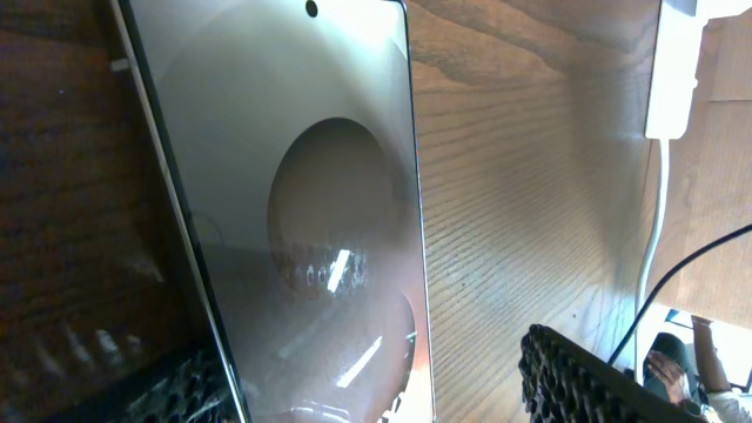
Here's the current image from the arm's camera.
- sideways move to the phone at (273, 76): Left: 2 centimeters.
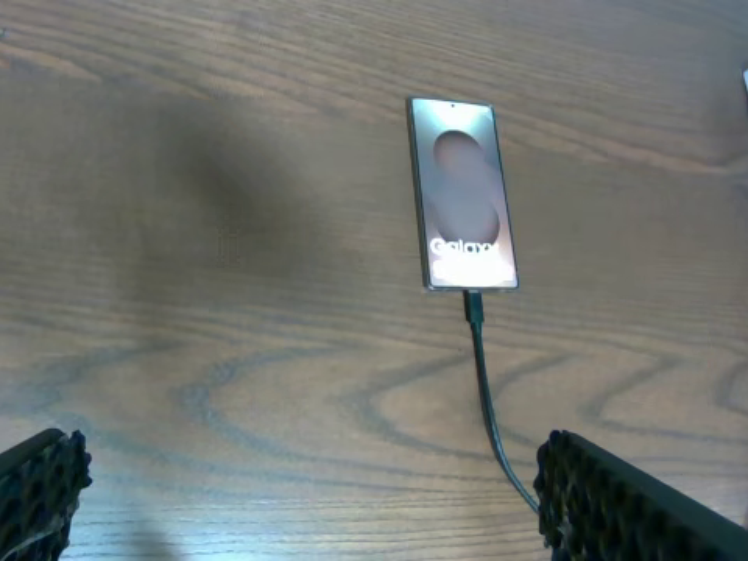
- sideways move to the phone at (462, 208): Right: 12 centimeters.
